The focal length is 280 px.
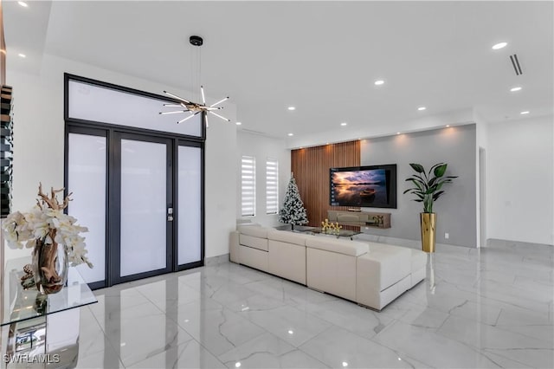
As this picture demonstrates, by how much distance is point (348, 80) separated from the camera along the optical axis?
460 cm

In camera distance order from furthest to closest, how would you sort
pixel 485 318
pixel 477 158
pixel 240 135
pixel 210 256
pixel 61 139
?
1. pixel 240 135
2. pixel 477 158
3. pixel 210 256
4. pixel 61 139
5. pixel 485 318

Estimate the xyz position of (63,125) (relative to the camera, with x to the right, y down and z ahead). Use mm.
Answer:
(-2853, -793, 3752)

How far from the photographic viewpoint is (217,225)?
17.7 feet

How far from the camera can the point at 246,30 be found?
3115mm

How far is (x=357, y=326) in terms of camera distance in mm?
2904

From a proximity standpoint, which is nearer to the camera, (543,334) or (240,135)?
(543,334)

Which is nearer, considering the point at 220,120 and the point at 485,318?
the point at 485,318

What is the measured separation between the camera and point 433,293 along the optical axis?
388 centimetres

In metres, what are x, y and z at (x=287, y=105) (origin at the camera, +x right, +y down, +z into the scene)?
(0.23, -1.68, 5.95)

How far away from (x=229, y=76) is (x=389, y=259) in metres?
3.49

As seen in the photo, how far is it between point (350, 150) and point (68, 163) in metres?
6.87

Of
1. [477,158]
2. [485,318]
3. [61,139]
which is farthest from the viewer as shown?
[477,158]

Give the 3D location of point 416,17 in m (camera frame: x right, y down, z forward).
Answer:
(1.43, -1.71, 2.88)

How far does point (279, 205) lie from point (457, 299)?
21.0 feet

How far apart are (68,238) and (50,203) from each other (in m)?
0.40

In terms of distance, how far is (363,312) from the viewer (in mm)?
3268

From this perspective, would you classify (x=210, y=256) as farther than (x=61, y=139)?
Yes

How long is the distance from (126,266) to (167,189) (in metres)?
1.35

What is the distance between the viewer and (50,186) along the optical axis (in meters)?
3.58

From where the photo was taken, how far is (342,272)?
361cm

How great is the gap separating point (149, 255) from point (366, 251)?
3400 mm

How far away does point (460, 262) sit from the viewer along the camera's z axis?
5488mm
